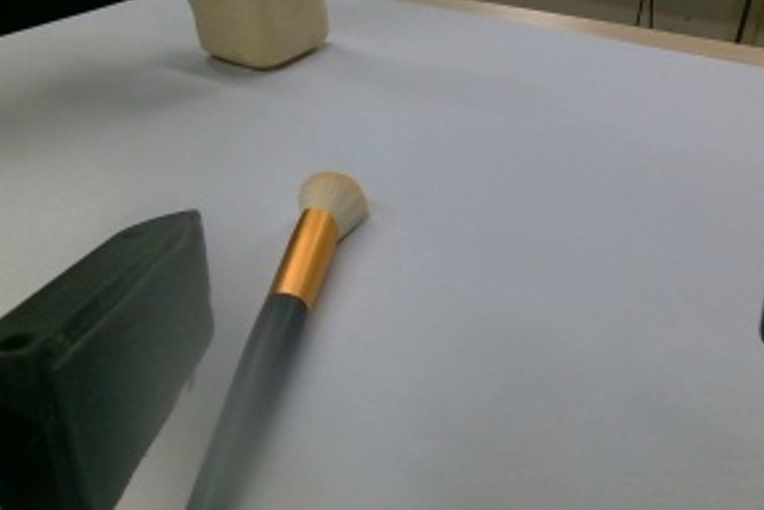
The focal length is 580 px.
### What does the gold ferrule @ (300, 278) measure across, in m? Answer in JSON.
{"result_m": 0.017}

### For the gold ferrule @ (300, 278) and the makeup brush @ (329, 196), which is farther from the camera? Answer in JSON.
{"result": "makeup brush"}

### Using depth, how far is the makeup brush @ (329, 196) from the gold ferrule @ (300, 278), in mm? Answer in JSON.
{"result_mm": 46}

